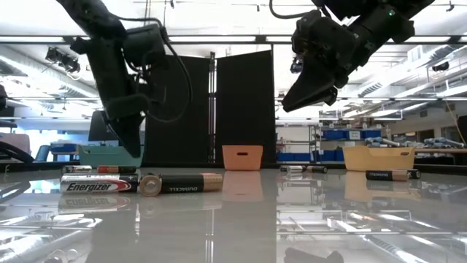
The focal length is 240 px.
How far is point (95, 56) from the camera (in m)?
0.393
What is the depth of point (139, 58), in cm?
41.2
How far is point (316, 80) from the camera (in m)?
0.341
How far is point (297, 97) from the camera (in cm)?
34.9
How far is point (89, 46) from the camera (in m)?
0.393
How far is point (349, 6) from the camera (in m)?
0.347
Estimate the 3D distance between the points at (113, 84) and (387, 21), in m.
0.430
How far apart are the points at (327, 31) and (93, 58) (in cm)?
36.1
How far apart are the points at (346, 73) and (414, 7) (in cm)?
13.9
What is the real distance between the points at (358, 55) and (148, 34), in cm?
33.7
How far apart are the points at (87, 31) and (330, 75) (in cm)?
40.2
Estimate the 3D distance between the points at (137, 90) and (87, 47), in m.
0.103
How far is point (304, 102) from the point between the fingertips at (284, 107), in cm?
3.5
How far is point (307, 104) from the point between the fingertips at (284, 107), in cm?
3.9
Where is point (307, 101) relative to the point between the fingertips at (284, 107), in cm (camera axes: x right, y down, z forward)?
3.8, -1.0, 0.6
